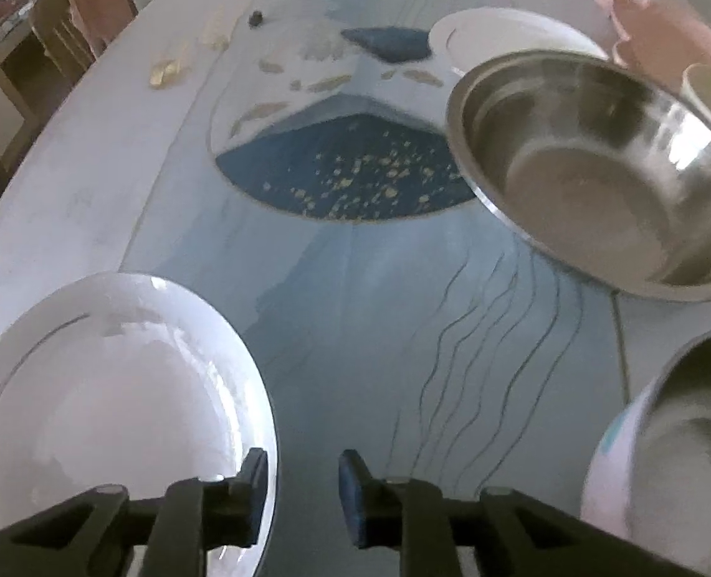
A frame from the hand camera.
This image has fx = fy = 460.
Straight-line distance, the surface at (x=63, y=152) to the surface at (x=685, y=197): 20 inches.
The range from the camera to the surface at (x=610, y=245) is 10 inches.
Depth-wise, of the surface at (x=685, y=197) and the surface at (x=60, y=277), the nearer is the surface at (x=685, y=197).
